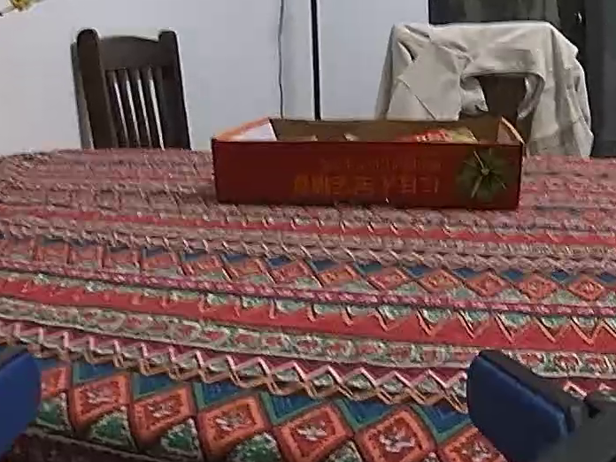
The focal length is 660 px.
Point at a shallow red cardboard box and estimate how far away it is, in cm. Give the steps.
Location: (367, 170)
Opposite edges: (212, 163), (522, 163)
Span in the image = 522 - 212 = 310 px
Physical span ≈ 32.3 cm
Distance from the camera = focal length × physical span / span in the image = 660 × 32.3 / 310 = 68.8 cm
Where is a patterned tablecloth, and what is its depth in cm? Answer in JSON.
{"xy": [388, 269], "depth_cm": 47.8}
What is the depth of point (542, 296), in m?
0.404
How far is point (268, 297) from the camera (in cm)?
43.4
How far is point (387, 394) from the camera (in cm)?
29.9
